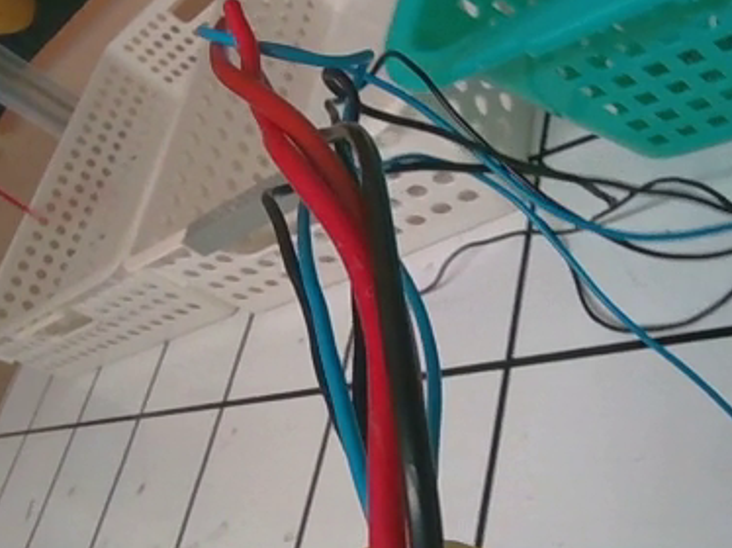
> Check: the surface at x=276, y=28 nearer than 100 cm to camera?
yes
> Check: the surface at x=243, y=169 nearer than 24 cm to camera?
no
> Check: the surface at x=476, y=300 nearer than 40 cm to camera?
yes
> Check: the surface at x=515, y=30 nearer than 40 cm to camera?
yes
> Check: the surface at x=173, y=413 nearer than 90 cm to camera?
yes
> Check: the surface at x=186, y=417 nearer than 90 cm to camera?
yes
